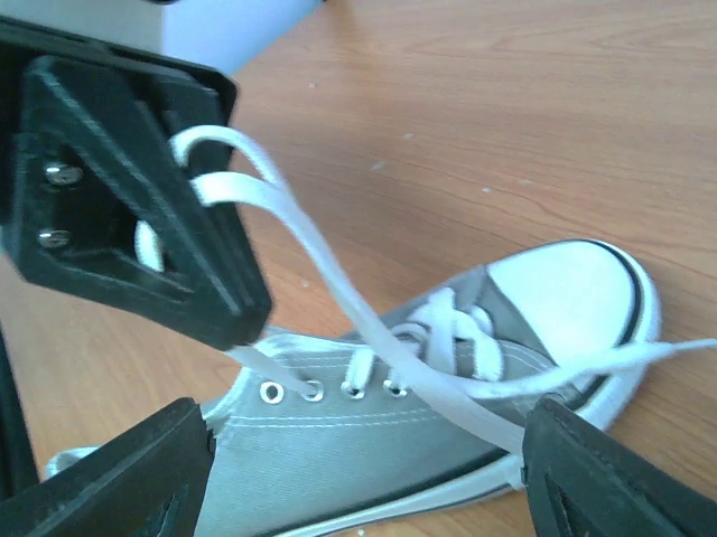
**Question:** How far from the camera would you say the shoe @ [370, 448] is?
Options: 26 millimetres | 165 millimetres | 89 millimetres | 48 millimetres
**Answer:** 165 millimetres

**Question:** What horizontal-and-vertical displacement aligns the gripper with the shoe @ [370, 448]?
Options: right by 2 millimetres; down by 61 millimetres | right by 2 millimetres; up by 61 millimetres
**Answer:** right by 2 millimetres; down by 61 millimetres

